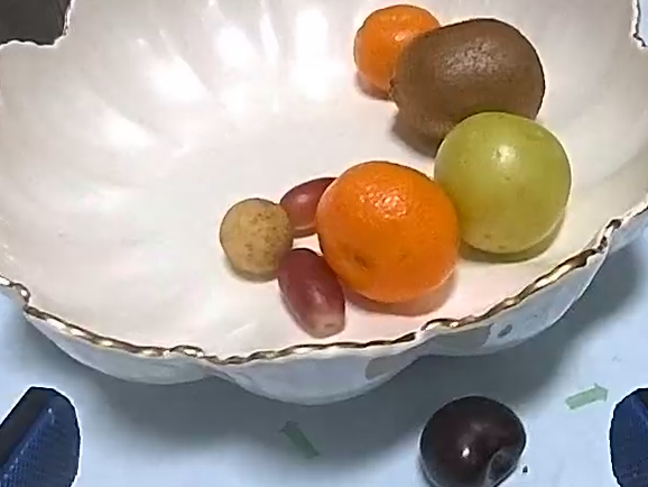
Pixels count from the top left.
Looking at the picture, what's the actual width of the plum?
About 3.0 cm across.

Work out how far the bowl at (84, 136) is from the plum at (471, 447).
roughly 21.7 cm

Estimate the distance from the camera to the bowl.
Somewhere near 29.6 cm.

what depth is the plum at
It's roughly 17.3 cm from the lens.

